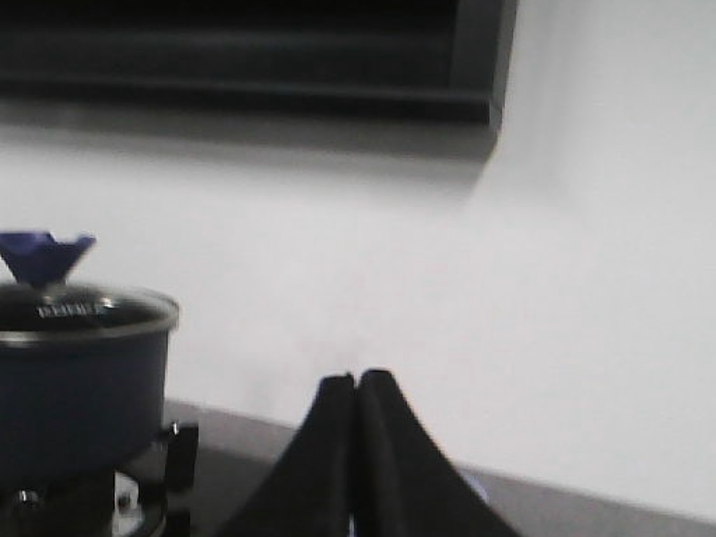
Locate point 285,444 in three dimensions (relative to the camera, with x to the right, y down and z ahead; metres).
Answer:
(-0.065, 0.159, 0.631)

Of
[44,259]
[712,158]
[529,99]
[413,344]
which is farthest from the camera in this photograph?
[413,344]

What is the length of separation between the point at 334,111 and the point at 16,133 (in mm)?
422

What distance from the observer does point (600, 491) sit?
587 millimetres

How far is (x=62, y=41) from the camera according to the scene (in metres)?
0.722

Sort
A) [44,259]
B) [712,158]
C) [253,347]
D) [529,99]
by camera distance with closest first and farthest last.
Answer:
[44,259], [712,158], [529,99], [253,347]

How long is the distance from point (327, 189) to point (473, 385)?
0.229 m

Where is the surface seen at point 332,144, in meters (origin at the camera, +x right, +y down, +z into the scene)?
(-0.025, -0.120, 0.657)

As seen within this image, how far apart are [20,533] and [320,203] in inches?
14.98

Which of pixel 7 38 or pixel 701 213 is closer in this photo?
pixel 701 213

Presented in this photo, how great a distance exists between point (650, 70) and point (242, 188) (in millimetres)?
390

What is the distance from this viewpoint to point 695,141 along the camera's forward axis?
544 mm

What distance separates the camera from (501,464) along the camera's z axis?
61.3cm

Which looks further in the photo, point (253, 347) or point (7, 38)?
point (7, 38)

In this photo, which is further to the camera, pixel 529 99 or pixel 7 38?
pixel 7 38

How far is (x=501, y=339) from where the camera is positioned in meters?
0.610

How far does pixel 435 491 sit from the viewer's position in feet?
0.250

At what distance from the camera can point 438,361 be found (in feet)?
2.064

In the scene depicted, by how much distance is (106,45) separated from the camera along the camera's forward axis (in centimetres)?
69.8

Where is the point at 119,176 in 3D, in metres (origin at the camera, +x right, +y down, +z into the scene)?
(-0.258, -0.099, 0.742)

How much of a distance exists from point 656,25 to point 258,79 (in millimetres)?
344

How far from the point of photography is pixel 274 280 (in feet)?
2.245

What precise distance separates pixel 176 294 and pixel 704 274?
50.0 cm
